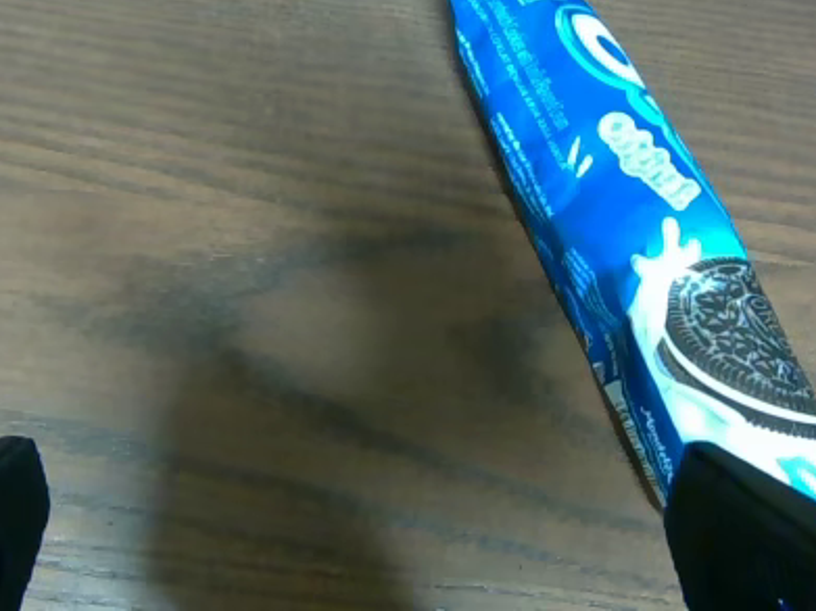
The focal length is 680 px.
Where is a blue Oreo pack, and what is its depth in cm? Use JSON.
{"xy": [702, 378], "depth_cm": 15.6}
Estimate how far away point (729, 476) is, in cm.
8.0
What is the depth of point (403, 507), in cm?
18.0
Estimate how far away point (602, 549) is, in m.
0.178
